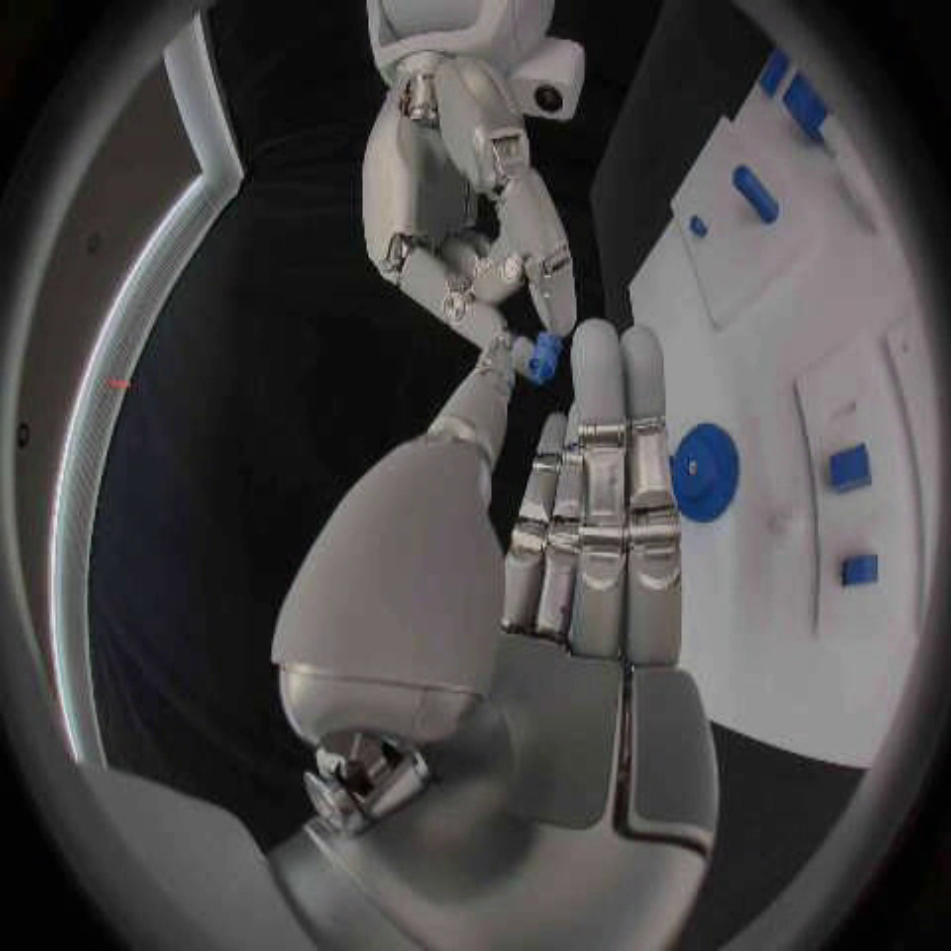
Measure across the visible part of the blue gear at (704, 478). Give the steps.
Physical size ≈ 6.0 cm
Opposite edges: (704, 422), (704, 522)
Size in pixels = 522 - 422 = 100 px
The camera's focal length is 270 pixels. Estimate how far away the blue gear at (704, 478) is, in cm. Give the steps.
Depth = focal length × physical size / size in pixels = 270 × 6.0 / 100 = 16.2 cm
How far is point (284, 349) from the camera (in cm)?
61.8
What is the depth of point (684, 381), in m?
0.188
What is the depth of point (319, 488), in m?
0.602
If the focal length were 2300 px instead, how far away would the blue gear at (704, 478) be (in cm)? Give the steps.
Depth = focal length × physical size / size in pixels = 2300 × 6.0 / 100 = 138.0 cm
